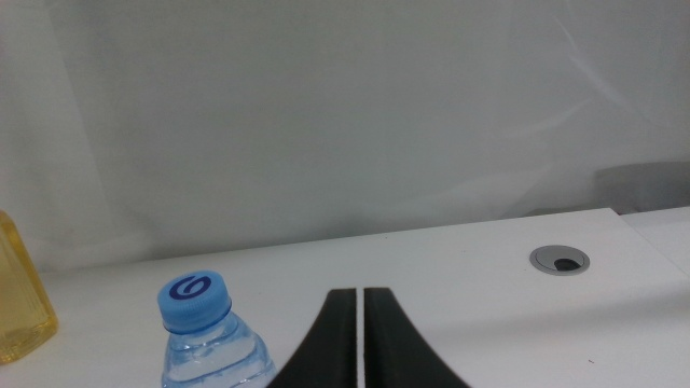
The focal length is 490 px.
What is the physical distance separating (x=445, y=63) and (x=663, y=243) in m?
0.296

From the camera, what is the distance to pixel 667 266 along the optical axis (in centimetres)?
45.8

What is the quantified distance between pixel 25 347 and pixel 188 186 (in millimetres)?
225

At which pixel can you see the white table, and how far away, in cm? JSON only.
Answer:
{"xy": [453, 291], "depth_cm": 46.3}

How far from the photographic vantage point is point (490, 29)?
0.520 meters

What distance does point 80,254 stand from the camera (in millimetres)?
603

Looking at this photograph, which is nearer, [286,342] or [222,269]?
[286,342]

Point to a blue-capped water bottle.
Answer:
[207, 334]

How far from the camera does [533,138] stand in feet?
1.898

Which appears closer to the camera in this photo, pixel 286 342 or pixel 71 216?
pixel 286 342

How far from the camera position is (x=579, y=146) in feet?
1.933

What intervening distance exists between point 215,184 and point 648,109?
520 millimetres

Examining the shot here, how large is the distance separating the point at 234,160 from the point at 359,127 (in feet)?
0.485

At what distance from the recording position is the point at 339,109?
0.540 meters

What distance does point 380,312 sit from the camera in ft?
0.331

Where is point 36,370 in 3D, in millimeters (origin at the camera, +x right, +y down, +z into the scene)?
(-273, 157, 440)

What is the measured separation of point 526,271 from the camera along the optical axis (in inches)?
18.84

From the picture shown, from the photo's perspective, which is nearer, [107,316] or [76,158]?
[107,316]

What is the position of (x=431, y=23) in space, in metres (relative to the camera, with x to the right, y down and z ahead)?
(0.097, -0.181, 0.510)

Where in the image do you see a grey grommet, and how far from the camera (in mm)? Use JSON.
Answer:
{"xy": [561, 259], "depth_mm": 489}
